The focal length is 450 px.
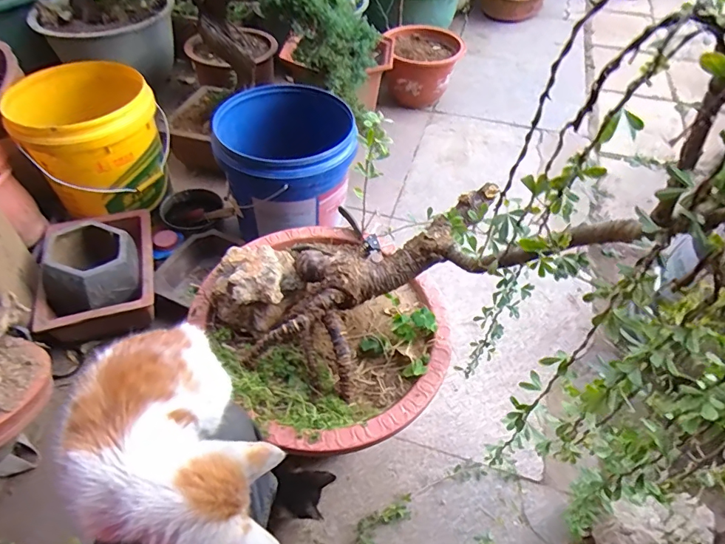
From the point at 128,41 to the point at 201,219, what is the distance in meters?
0.924

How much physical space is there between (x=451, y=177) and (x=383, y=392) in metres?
0.950

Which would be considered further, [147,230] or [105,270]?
[147,230]

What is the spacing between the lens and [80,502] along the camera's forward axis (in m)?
0.309

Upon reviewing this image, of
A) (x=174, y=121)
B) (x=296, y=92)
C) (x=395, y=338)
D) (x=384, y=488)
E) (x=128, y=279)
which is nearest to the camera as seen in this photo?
(x=395, y=338)

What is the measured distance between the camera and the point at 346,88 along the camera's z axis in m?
1.185

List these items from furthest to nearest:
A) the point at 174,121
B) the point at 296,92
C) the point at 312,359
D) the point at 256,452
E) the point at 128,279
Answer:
the point at 174,121 → the point at 296,92 → the point at 128,279 → the point at 312,359 → the point at 256,452

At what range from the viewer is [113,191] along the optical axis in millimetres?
1097

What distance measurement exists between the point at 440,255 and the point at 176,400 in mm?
420

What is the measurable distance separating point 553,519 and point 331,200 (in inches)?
30.07

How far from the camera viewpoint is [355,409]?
2.189 feet

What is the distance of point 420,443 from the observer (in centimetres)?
90.4

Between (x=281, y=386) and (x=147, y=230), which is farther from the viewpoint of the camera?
(x=147, y=230)

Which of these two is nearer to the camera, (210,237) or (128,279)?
(128,279)

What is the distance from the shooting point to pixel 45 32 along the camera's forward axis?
5.135 feet

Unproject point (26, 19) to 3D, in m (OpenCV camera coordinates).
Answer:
(-1.151, -0.864, 1.507)

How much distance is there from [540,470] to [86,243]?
1073 mm

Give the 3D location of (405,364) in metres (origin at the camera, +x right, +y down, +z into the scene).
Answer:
(0.068, 0.148, 0.724)

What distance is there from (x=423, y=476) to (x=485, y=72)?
162.2cm

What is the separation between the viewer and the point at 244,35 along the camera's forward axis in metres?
1.593

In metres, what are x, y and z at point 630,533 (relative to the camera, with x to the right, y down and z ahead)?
(0.405, 0.396, 0.697)

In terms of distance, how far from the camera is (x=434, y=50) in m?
1.614

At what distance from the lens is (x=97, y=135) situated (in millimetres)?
985
